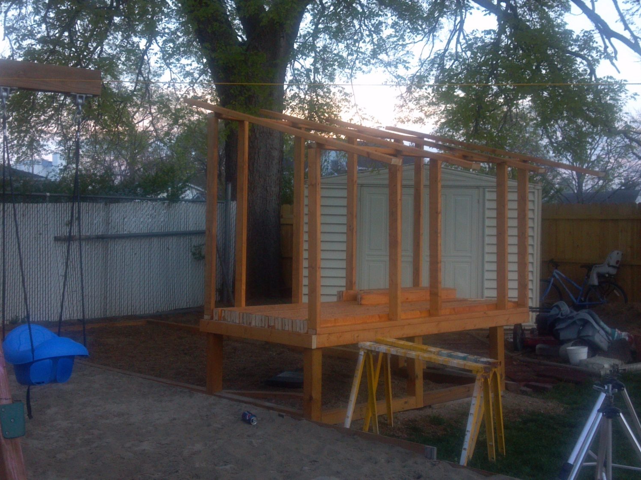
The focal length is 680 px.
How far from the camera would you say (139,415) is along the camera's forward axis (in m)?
5.33

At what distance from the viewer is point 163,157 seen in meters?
24.8

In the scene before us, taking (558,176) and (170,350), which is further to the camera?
(558,176)

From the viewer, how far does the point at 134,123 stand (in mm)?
11678

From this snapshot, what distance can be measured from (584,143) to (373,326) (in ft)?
21.9

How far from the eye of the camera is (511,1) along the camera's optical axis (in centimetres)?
1119

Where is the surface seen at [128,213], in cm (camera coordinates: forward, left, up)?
(1088, 306, 42)

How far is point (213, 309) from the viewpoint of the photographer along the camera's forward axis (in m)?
6.06

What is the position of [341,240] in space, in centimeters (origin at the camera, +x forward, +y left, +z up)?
(1034, -32, -1)

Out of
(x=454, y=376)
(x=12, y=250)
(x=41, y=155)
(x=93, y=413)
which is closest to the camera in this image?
(x=93, y=413)

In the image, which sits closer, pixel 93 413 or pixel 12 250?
pixel 93 413

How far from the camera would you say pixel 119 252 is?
1077cm

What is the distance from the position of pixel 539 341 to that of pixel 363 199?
10.6 ft

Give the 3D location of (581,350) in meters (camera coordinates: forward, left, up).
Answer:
(7.97, -3.05, -1.30)

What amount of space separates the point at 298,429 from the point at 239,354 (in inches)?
137

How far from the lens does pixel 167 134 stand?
11841 mm

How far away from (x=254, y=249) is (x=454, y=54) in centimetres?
485

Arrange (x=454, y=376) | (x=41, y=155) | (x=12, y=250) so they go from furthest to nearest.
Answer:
(x=41, y=155) > (x=12, y=250) > (x=454, y=376)

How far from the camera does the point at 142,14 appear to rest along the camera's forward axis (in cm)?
1009

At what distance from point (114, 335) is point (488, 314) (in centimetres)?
539

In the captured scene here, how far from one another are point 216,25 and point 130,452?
7.89 meters

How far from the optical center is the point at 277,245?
12.6 m

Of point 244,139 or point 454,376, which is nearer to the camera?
point 244,139
